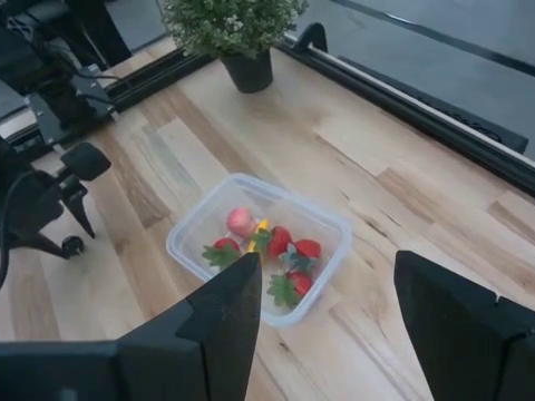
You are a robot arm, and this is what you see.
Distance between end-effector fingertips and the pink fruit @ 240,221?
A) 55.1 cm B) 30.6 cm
B) 30.6 cm
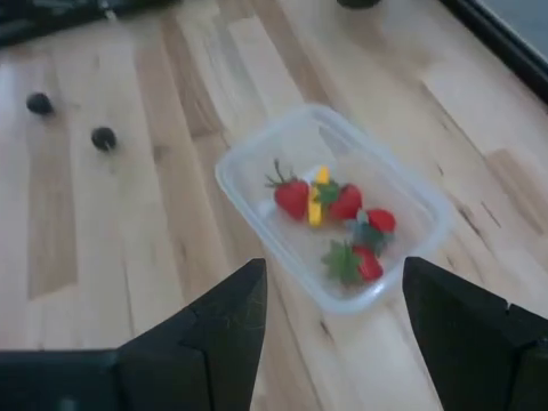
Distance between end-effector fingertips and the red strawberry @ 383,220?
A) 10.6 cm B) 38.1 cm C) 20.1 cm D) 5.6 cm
C) 20.1 cm
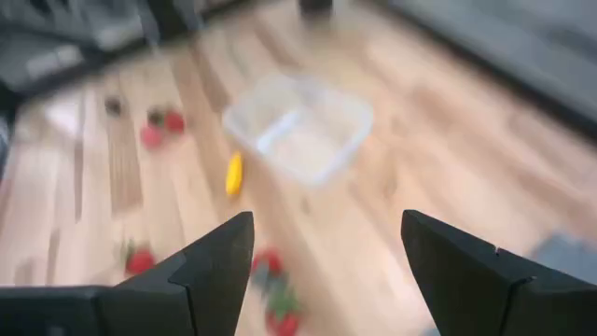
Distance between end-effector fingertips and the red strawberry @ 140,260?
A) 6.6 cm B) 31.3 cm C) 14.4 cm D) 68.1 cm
B) 31.3 cm
